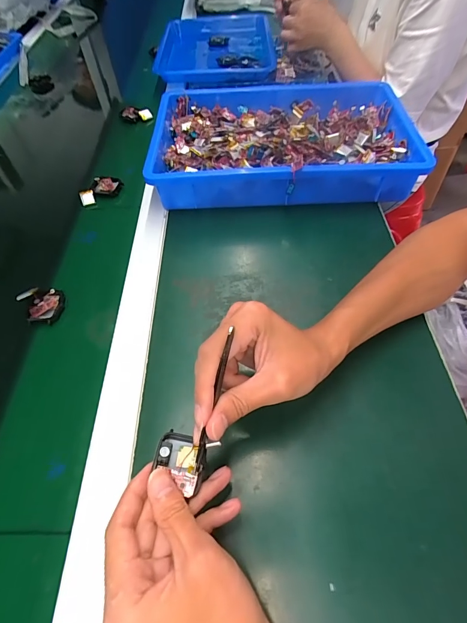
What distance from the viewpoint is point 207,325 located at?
38.0cm

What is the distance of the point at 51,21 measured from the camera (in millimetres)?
1092

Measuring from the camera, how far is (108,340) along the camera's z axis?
0.38 metres

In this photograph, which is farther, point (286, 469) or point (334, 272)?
point (334, 272)

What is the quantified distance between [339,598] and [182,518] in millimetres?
129

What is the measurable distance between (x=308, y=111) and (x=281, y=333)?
1.284 feet

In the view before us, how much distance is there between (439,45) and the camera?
1.871 feet

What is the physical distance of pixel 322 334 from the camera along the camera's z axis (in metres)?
0.29

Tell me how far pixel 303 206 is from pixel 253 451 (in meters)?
0.34

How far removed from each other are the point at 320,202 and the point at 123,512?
1.397 ft

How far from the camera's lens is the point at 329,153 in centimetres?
47.1

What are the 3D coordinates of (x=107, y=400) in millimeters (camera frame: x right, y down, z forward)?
(-218, 153, 594)

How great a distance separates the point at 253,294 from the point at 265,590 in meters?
0.27

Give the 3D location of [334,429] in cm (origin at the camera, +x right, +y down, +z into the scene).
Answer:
(9.2, 10.8, 31.4)

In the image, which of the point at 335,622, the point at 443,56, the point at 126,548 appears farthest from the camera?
the point at 443,56

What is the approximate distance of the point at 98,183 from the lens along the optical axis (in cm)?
52.8

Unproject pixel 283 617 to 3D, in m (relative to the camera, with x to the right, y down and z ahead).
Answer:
(0.034, 0.210, 0.236)

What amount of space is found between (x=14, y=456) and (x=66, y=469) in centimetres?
4.8

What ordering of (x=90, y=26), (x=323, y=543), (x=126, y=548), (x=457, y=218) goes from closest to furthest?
(x=126, y=548)
(x=323, y=543)
(x=457, y=218)
(x=90, y=26)

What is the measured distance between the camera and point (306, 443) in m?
0.31

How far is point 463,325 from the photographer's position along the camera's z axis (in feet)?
2.14

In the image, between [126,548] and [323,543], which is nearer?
[126,548]
